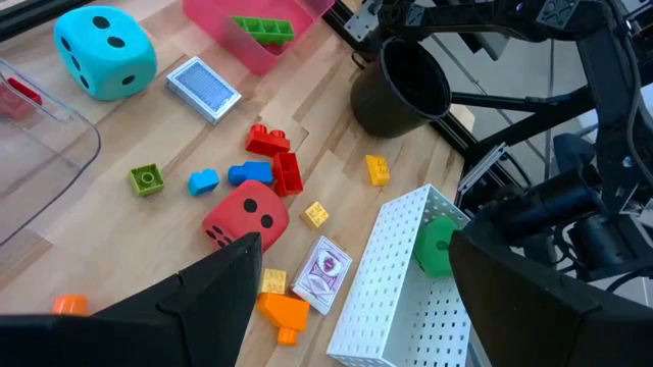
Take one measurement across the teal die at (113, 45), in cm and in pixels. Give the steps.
True size ≈ 10.3 cm
Opposite edges: (69, 71), (143, 29)
Size in pixels = √((143 − 69)² + (71 − 29)²) = 85 px
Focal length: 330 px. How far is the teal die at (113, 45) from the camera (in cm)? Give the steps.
Depth = focal length × true size ÷ size in pixels = 330 × 10.3 ÷ 85 = 40.0 cm
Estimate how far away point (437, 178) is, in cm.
75.7
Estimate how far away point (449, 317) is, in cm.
51.1
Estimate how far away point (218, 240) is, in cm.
42.0
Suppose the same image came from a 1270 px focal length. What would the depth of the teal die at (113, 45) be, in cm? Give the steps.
Depth = focal length × true size ÷ size in pixels = 1270 × 10.3 ÷ 85 = 153.9 cm
